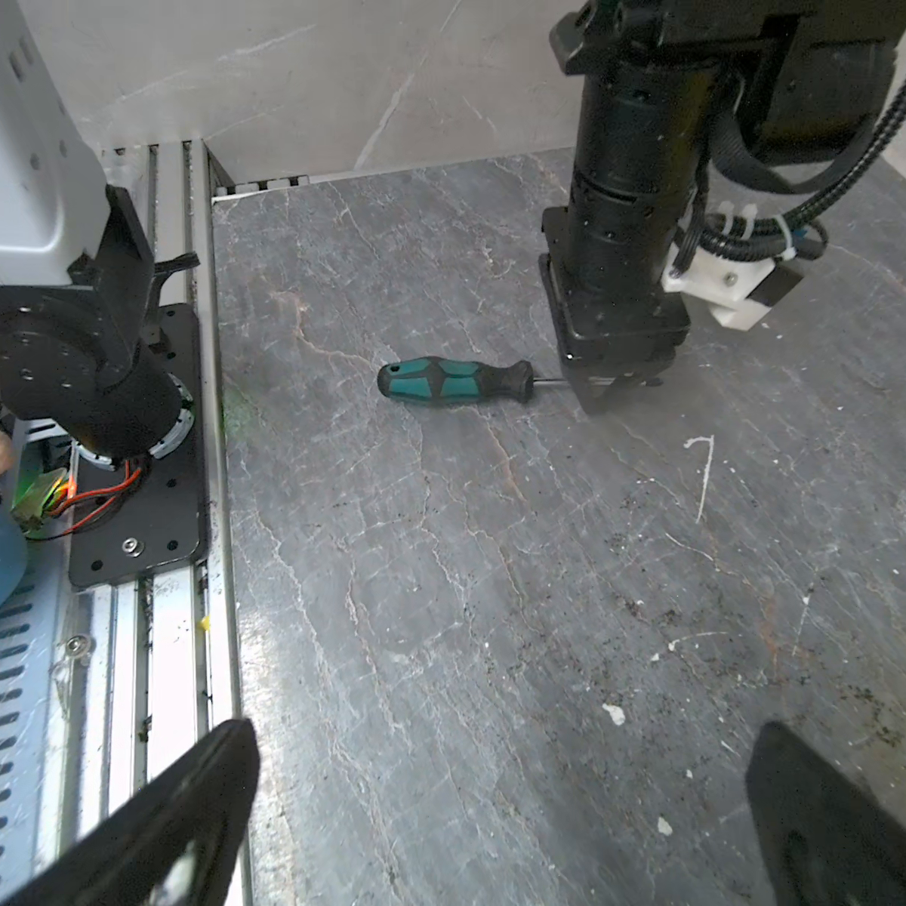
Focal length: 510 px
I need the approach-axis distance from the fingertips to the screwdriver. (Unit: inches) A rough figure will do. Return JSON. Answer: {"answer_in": 11}
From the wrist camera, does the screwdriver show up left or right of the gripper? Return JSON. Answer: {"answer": "left"}
